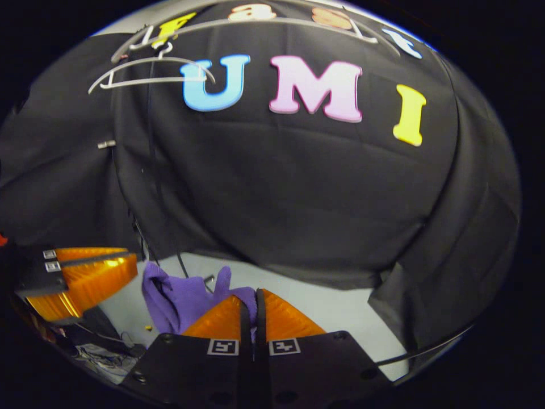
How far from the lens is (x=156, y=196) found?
987mm

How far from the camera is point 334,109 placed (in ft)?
1.739

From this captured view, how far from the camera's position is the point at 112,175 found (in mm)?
844

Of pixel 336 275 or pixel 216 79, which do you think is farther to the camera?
pixel 336 275

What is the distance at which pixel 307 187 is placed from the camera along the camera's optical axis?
71.8cm

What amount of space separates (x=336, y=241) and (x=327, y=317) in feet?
1.633

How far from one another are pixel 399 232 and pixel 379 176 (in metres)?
0.375

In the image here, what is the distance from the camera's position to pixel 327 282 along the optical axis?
3.132 feet

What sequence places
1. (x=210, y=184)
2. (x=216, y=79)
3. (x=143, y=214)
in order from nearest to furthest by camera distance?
(x=216, y=79) → (x=210, y=184) → (x=143, y=214)

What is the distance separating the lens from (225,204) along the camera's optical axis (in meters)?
0.830

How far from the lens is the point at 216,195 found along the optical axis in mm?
811

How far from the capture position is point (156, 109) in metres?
0.612

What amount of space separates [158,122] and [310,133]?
0.676m

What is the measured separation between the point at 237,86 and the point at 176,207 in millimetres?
782

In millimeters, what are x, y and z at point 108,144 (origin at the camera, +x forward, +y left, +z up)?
(689, 957, 428)

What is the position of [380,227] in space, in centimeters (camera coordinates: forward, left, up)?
(76.4, -52.7, -12.0)

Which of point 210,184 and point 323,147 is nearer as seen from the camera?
point 323,147

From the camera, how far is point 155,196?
3.224 feet

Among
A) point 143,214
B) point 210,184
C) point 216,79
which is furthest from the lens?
point 143,214

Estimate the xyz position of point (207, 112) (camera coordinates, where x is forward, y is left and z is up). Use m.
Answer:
(0.598, 0.243, 0.416)

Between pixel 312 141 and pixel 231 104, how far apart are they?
334 mm

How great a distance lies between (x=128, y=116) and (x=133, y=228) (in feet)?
2.988

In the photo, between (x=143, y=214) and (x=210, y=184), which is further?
(x=143, y=214)
